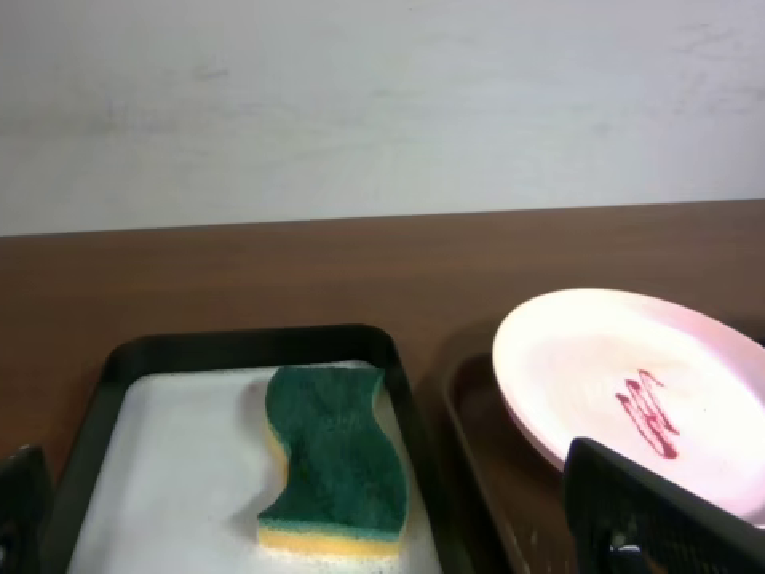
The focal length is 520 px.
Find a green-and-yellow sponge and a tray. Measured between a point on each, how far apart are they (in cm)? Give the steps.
Green-and-yellow sponge: at (336, 515), depth ~ 24.5 cm
Tray: at (170, 478), depth ~ 29.1 cm
Gap in the image plane ~ 9.1 cm
Depth gap = 29.1 - 24.5 = 4.6 cm
Total distance = sqrt(gap in the image plane**2 + depth gap**2) = sqrt(9.1**2 + 4.6**2) = 10.2 cm
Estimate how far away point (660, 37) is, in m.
0.566
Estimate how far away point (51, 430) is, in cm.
33.9
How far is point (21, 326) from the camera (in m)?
0.445
